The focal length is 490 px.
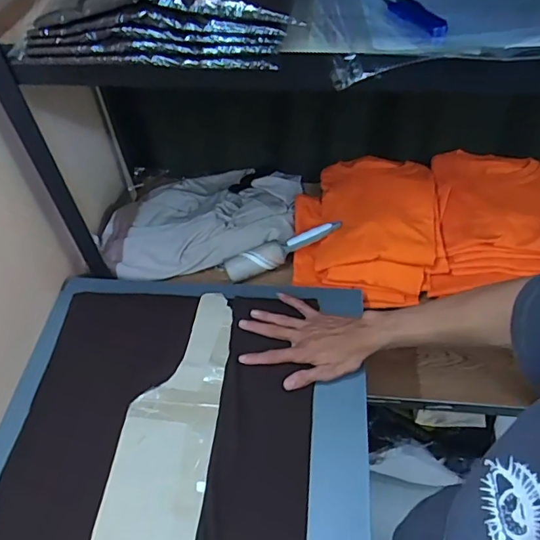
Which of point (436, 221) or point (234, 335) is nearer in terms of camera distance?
point (234, 335)

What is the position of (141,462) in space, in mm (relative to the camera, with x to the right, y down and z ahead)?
(-168, 251, 646)

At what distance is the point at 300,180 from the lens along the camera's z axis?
1067mm

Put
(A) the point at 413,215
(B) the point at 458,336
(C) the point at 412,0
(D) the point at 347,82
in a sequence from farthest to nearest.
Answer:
(A) the point at 413,215, (B) the point at 458,336, (C) the point at 412,0, (D) the point at 347,82

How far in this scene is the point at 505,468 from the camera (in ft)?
1.383

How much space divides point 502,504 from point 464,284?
1.531 feet

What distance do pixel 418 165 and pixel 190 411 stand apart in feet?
2.052

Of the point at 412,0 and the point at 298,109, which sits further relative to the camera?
the point at 298,109

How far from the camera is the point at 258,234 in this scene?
3.005ft

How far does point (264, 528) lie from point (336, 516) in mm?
240

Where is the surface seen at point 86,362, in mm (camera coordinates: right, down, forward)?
(-287, 144, 771)

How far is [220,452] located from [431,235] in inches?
19.29

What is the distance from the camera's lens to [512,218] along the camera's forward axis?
810 millimetres

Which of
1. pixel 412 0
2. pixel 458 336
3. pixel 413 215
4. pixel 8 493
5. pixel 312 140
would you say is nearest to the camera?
pixel 412 0

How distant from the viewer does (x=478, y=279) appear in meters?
0.827

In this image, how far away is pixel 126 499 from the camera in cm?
61.7

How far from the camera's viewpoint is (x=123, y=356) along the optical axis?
78.7 cm

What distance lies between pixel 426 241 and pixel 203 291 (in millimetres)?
387

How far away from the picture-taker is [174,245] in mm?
922

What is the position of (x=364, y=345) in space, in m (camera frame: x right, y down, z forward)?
(0.131, 0.104, 0.684)

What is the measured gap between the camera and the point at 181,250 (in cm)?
91.3

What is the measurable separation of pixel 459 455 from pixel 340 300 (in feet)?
2.903

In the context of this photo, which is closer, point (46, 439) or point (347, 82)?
point (347, 82)
